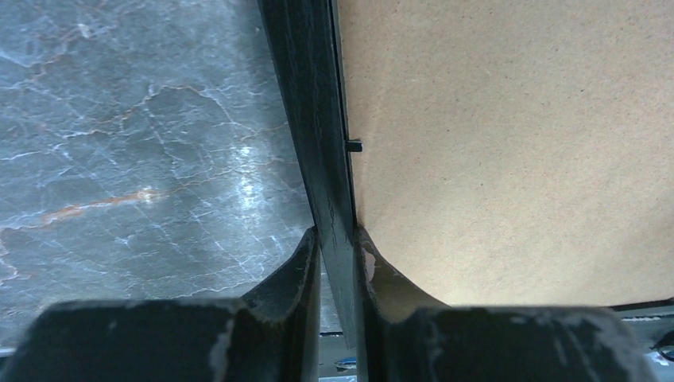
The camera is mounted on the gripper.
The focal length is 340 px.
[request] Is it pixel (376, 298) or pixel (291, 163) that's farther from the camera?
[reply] pixel (291, 163)
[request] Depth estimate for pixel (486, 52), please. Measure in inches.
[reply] 3.9 in
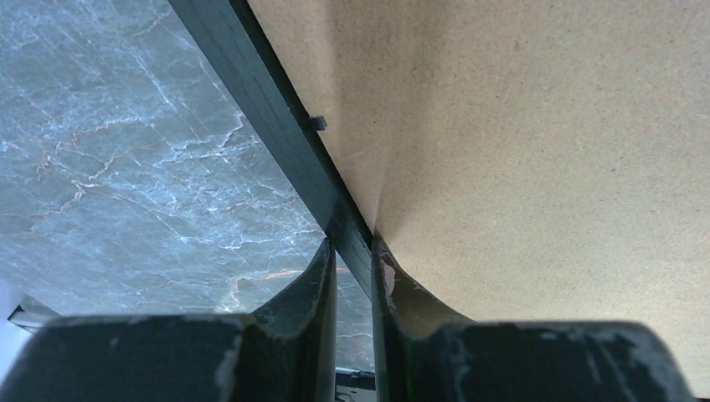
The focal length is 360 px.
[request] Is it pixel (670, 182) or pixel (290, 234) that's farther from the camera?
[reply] pixel (290, 234)
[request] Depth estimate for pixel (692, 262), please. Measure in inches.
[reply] 5.6 in
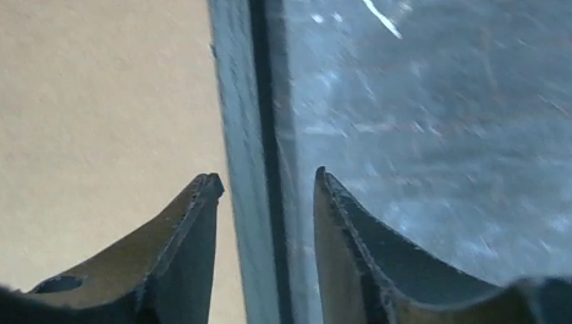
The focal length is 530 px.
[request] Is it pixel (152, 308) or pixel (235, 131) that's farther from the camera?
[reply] pixel (235, 131)
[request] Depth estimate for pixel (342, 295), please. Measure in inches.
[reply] 3.6 in
